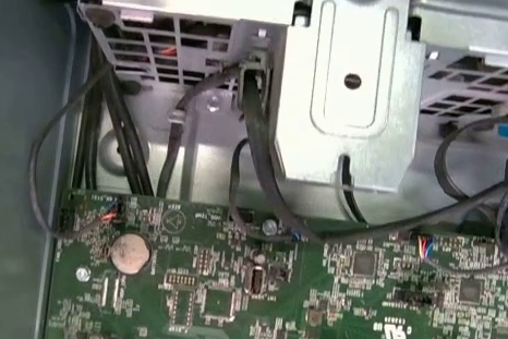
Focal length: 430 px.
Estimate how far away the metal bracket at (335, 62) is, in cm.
14.7
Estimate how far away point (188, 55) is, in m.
0.191
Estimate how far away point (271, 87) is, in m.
0.161
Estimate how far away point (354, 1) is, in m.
0.146
